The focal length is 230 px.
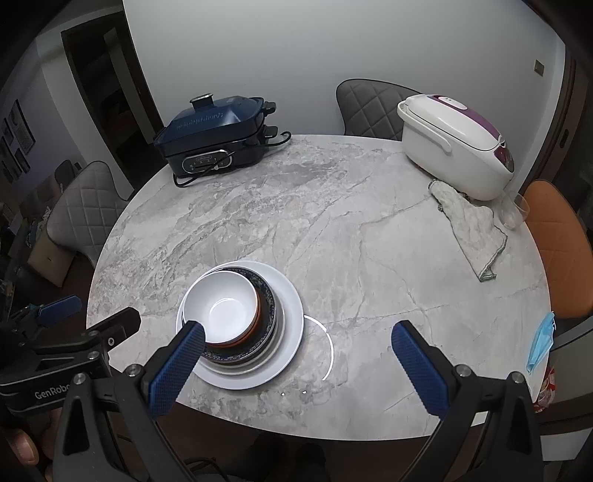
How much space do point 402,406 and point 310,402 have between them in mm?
144

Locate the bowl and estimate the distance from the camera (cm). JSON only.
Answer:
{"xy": [222, 304], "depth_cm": 33.1}

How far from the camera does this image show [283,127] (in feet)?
3.398

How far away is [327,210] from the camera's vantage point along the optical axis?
0.487 m

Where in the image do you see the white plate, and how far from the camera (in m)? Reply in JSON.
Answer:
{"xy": [289, 315], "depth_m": 0.348}

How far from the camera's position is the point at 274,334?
1.000 feet

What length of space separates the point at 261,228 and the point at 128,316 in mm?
373

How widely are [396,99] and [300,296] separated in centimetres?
88.1

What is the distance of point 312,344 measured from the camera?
0.339m

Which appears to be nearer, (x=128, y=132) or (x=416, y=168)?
(x=416, y=168)

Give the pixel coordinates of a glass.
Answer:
(515,211)

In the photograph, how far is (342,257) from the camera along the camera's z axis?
16.47 inches

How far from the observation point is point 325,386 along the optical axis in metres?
0.301

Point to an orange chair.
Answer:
[556,252]

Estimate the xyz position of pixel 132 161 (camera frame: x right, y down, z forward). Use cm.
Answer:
(-232.3, -136.0, 236.2)

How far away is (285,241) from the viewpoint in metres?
0.451

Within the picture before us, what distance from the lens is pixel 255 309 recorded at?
28.7cm

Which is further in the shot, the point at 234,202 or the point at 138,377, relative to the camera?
the point at 234,202

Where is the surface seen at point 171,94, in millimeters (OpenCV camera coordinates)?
(-707, -911, 873)

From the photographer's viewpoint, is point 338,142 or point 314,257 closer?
point 314,257

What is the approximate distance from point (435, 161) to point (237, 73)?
0.966m
